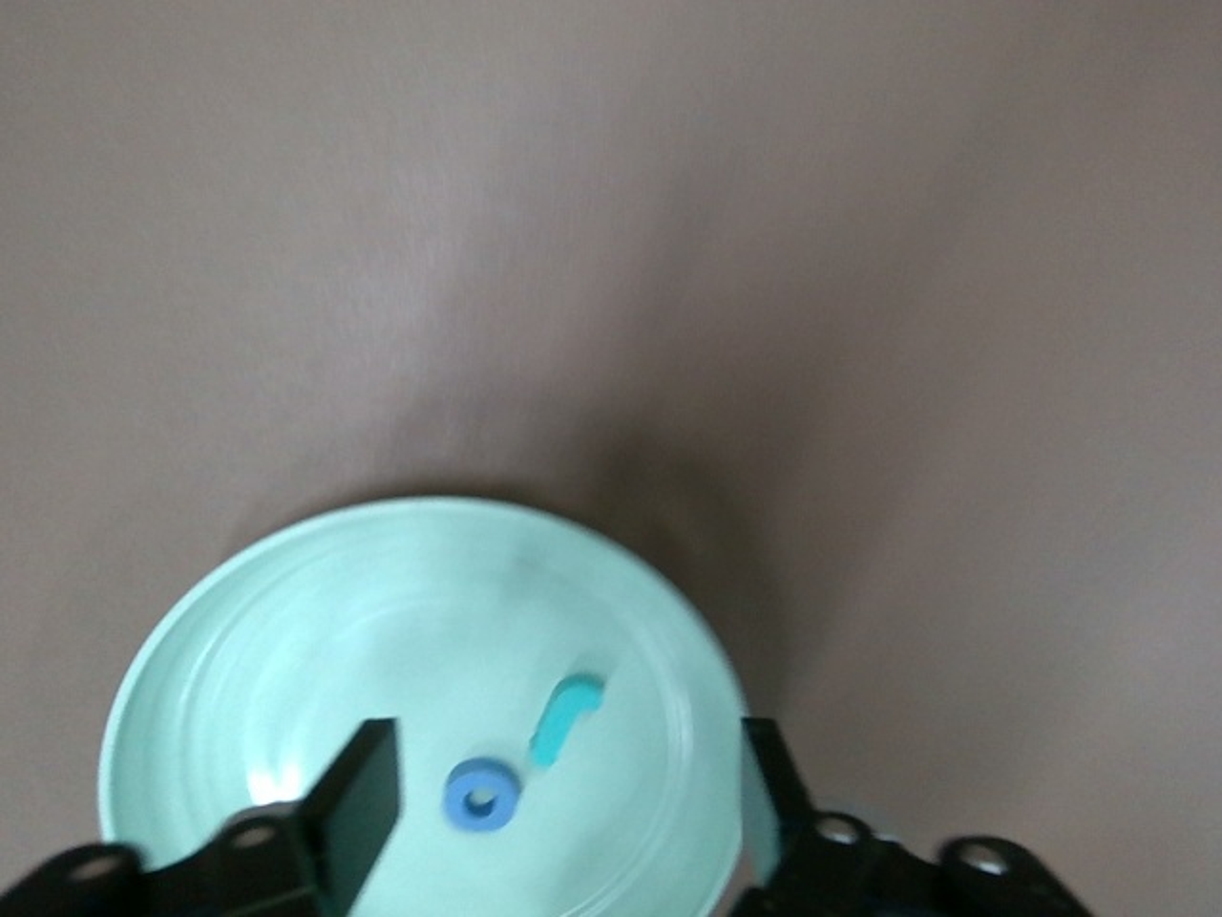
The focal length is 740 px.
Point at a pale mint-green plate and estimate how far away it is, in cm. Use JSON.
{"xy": [443, 616], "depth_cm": 23.6}
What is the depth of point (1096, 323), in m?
0.246
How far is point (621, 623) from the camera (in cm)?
23.7
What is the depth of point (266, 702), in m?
0.236
